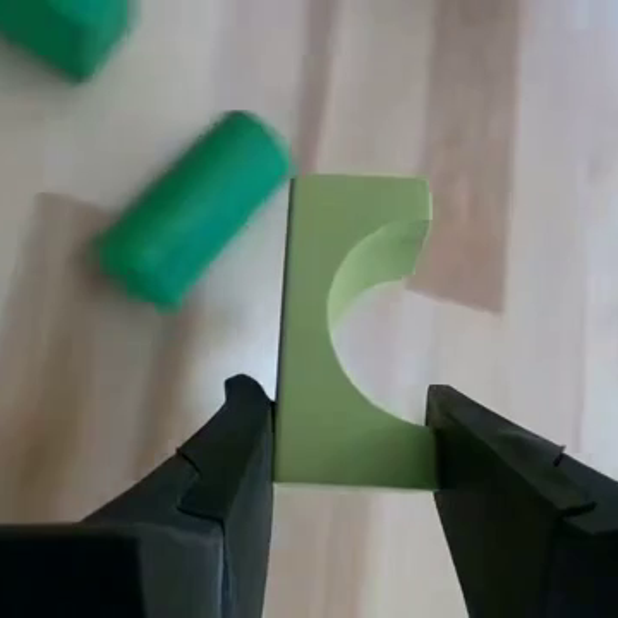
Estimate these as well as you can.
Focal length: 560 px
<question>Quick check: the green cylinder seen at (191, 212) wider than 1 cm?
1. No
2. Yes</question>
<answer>2. Yes</answer>
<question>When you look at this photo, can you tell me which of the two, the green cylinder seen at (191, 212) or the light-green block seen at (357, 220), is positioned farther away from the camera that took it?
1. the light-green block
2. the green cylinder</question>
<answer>2. the green cylinder</answer>
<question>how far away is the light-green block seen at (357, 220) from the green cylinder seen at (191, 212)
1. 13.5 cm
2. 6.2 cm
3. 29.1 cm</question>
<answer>2. 6.2 cm</answer>
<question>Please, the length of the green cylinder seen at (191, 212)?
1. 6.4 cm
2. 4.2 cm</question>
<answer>1. 6.4 cm</answer>
